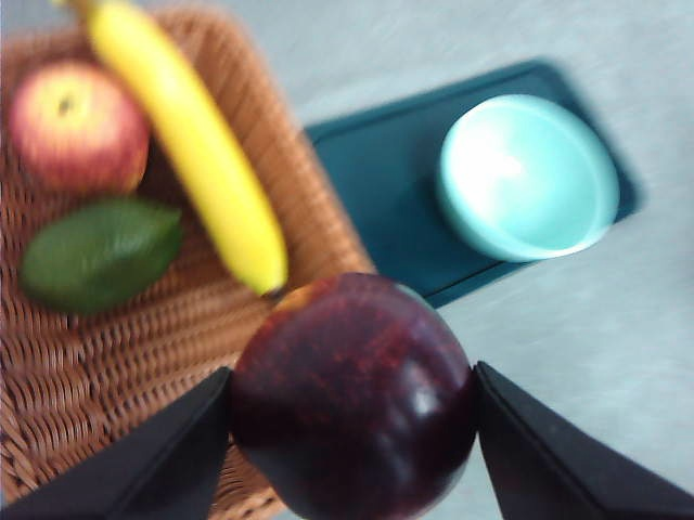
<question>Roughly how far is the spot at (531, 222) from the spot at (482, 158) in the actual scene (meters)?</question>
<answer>about 0.064 meters</answer>
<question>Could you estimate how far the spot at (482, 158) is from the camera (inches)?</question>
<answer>about 15.4 inches</answer>
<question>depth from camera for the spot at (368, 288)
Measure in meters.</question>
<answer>about 0.115 meters</answer>
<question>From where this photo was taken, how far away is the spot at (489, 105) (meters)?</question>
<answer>about 0.358 meters</answer>
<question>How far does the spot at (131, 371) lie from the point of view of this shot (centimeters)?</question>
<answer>about 28.2 centimeters</answer>
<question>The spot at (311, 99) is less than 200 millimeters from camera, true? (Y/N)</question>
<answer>N</answer>
